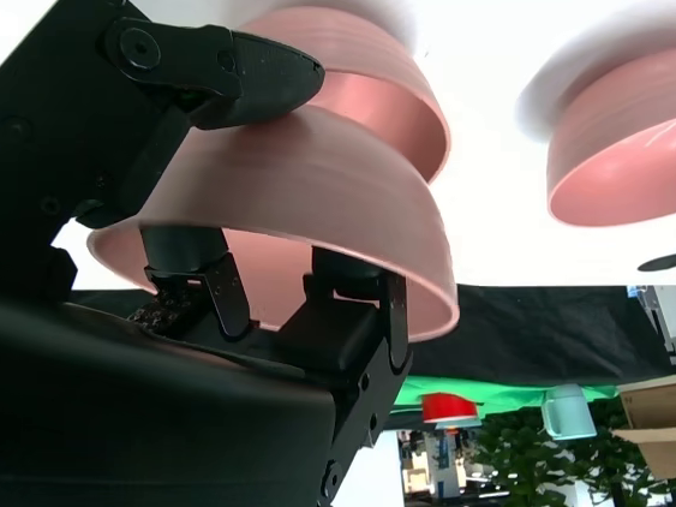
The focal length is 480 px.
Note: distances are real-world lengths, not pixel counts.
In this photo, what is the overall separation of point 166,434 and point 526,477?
3.839 meters

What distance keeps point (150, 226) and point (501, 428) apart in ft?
12.104

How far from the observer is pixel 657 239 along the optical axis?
0.485m

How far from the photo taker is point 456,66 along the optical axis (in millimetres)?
244

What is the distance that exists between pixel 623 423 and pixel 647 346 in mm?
1103

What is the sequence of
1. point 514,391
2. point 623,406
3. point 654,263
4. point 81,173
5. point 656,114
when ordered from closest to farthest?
point 81,173, point 656,114, point 654,263, point 514,391, point 623,406

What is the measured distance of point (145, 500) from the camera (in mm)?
60

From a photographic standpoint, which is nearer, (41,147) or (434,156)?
(41,147)

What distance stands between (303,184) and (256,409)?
5.7cm

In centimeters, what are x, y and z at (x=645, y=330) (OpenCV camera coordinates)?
(56.9, 14.3, 85.2)

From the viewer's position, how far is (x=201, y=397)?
6.5 centimetres

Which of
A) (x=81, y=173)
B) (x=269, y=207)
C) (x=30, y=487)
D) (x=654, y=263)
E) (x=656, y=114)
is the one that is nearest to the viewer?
(x=30, y=487)

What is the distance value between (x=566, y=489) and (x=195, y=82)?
433.1 centimetres

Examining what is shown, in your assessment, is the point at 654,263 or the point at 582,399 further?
the point at 582,399

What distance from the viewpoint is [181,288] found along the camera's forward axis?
0.117 meters

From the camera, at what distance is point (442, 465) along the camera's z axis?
466.3 cm

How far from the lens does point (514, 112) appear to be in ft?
0.924

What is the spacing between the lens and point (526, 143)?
1.029 feet

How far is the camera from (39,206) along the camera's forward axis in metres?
0.070

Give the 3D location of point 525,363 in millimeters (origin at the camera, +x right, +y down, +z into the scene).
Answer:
(317, 186, 786)

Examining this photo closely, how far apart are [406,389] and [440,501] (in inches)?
176.28

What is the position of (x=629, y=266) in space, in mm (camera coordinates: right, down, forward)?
(349, 15, 555)

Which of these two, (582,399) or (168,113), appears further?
(582,399)
